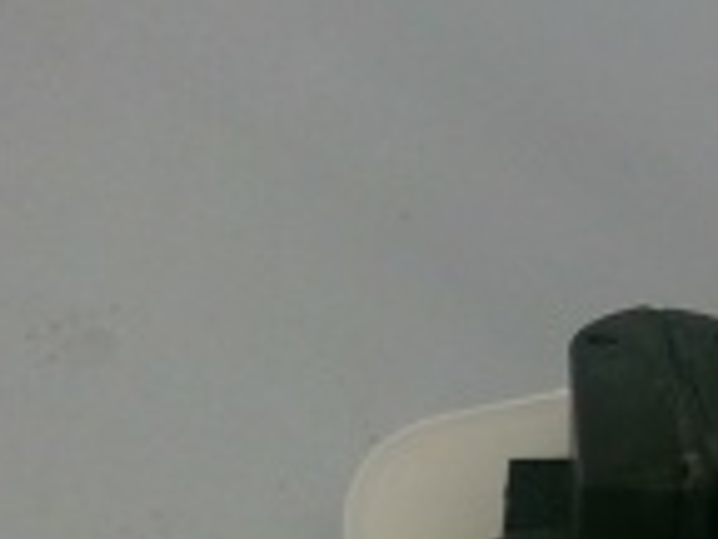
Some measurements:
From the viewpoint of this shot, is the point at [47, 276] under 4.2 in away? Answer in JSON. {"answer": false}
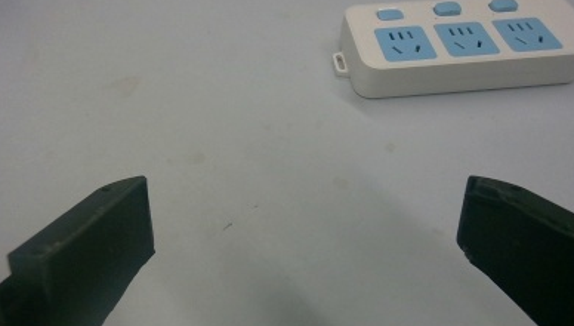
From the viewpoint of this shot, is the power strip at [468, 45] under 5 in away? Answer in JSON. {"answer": false}
